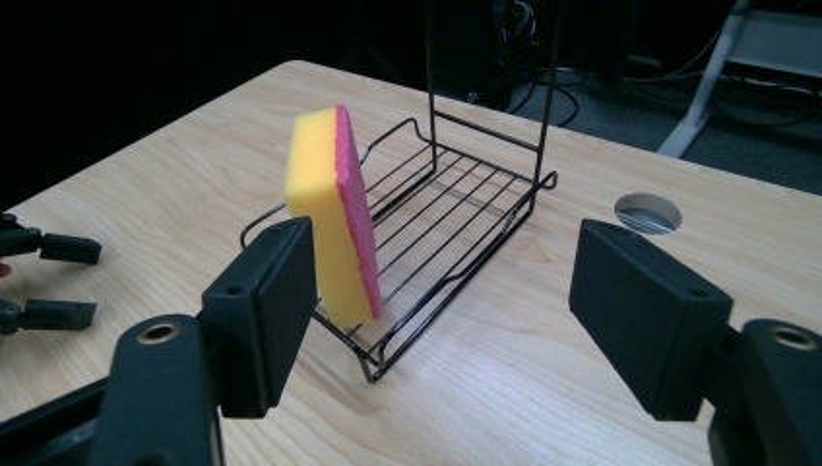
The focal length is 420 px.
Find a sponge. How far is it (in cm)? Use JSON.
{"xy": [324, 175], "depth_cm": 18.3}
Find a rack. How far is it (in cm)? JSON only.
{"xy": [452, 202], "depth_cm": 37.9}
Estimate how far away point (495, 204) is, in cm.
37.1
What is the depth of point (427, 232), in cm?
35.5
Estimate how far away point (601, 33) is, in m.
1.453
